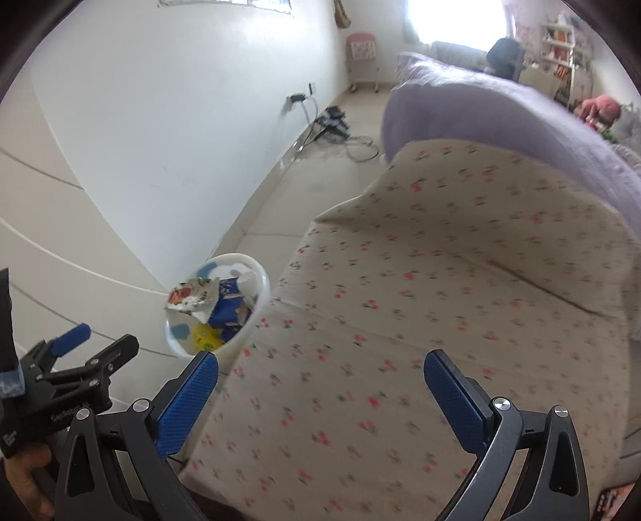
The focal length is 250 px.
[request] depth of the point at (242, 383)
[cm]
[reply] 24.7 cm
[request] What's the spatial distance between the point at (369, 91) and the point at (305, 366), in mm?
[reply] 2952 mm
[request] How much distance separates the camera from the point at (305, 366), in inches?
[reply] 9.9 in
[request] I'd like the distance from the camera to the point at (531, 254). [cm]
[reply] 21.6 cm
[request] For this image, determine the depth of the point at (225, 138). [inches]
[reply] 27.0 in
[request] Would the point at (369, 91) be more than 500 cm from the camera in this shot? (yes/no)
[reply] No
